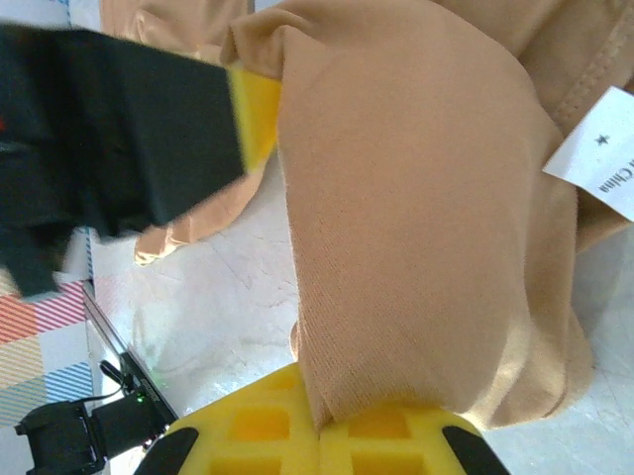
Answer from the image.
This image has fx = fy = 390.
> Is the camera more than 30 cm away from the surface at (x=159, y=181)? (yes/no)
no
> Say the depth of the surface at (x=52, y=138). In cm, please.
approx. 9.3 cm
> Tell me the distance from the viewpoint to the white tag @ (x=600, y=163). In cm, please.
approx. 10.8 cm
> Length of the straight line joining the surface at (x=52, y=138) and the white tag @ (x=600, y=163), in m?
approx. 0.144 m
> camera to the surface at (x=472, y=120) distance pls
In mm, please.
approx. 105 mm
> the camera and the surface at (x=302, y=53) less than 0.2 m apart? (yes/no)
yes
